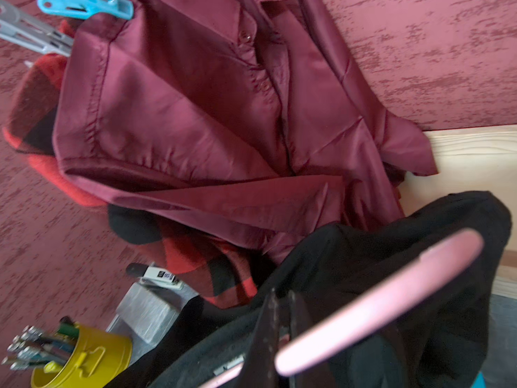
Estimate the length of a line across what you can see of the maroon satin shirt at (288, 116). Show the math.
Real size ≈ 48.5 cm
Edge pixels: (75, 39), (435, 169)
Size in the image = sqrt((435 - 75)^2 + (169 - 39)^2) = 383 px
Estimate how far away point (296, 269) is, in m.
0.27
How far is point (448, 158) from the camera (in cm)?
42.6
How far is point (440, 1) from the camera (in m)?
0.32
